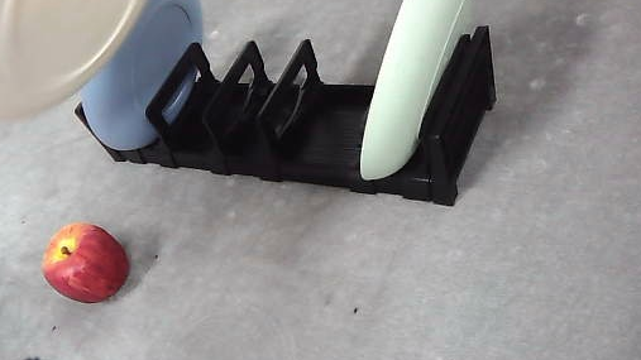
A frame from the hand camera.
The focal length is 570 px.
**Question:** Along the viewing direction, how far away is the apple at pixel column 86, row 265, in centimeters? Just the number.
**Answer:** 50.4

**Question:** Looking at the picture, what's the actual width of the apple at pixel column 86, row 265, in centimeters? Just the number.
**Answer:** 7.7

